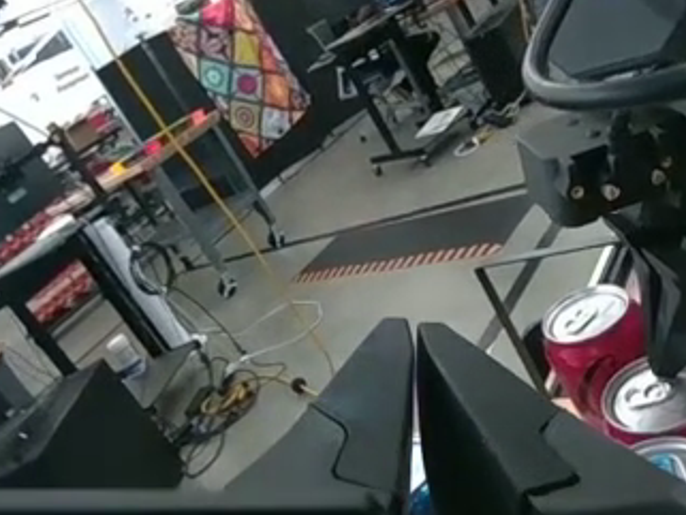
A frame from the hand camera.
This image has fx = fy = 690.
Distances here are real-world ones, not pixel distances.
What distance separates the point at 481,86 from the point at 503,398? Write numbers in words. four hundred eighty-nine centimetres
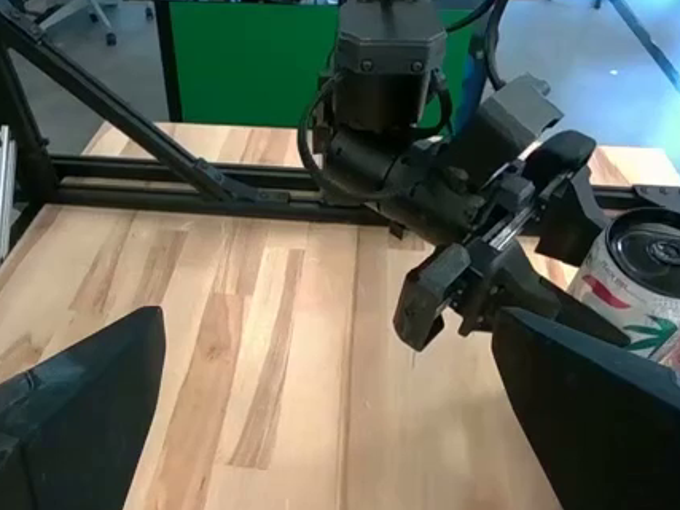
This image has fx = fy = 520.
What distance separates the point at 357,319 from the point at 148,98? Write numbers in words. two hundred twenty-two centimetres
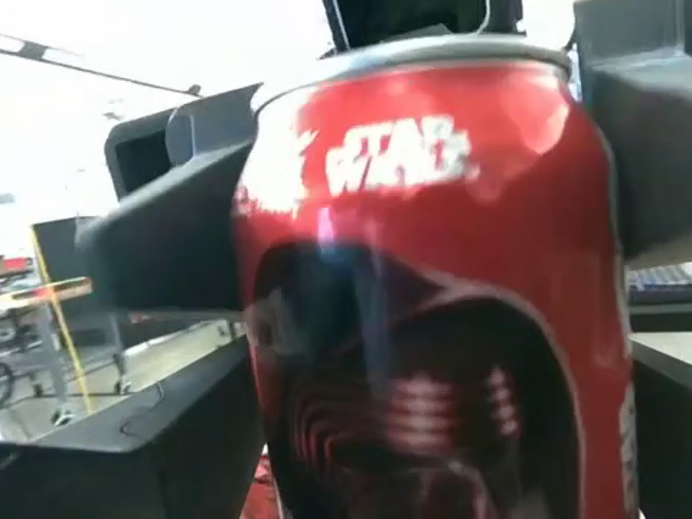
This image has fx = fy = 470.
What distance separates the point at 175,208 from the point at 466,302? Write numbers in words. four centimetres
